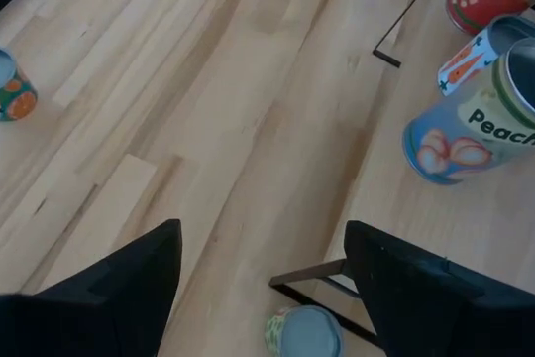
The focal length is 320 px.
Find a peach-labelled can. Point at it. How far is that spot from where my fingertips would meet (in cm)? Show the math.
Where the fingertips would meet: at (268, 237), depth ≈ 11.0 cm
Peach-labelled can: at (470, 134), depth ≈ 22.0 cm
Forward = object depth − fingertip depth = 22.0 − 11.0 = 11.0 cm
Right of the fingertips ≈ 15.0 cm
Down from the fingertips ≈ -5.2 cm
Distance = √(forward² + right² + down²) = √(11.0² + 15.0² + (-5.2)²) = 19.3 cm
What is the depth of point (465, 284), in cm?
6.4
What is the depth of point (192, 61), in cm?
45.6
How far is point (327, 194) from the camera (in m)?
0.424
